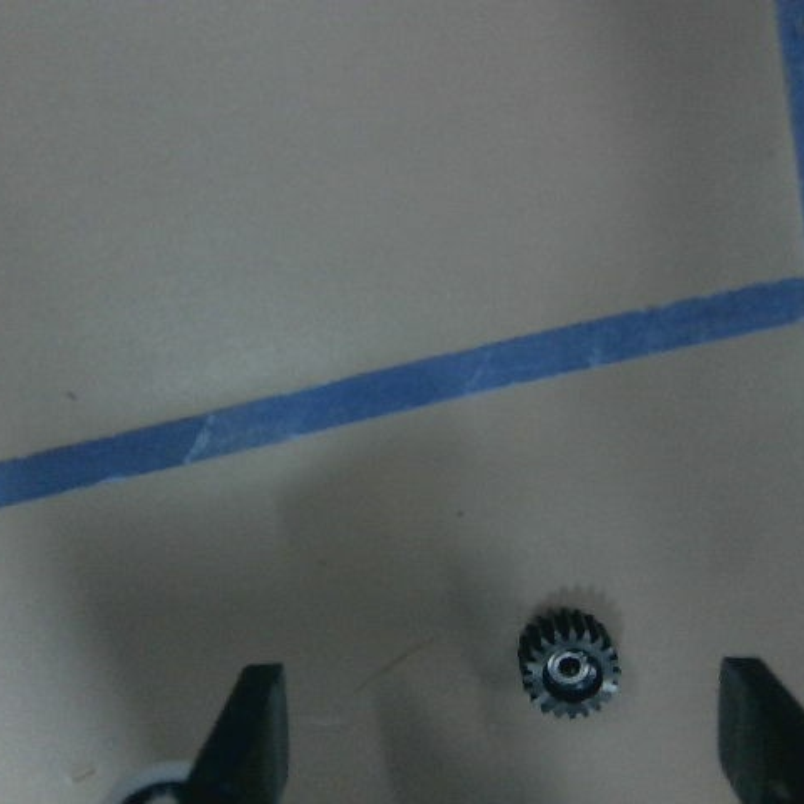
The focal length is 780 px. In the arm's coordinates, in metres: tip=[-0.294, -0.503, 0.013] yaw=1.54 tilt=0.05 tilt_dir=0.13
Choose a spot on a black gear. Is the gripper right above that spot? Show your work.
Black gear: at (570, 669)
Spot straight below the gripper: (491, 638)
Offset right in the image ≈ 0.018 m
Offset up in the image ≈ -0.006 m
Image right, in the arm's axes = (cos(yaw), sin(yaw)) = (cos(1.54), sin(1.54)) = (0.031, 1.000)
Image up, in the arm's axes = (-sin(yaw), cos(yaw)) = (-1.000, 0.031)
Move = offset right × image right + offset up × image up = 0.018 × (0.031, 1.000) + (-0.006) × (-1.000, 0.031) = (0.007, 0.018) m
Goal = tip + move = (-0.294, -0.503) + (0.007, 0.018) = (-0.287, -0.485) m
Distance to move = √(0.007² + 0.018²) = 0.019 m
Lined up (within 0.02 m)? 0.019 < 0.02, so yes
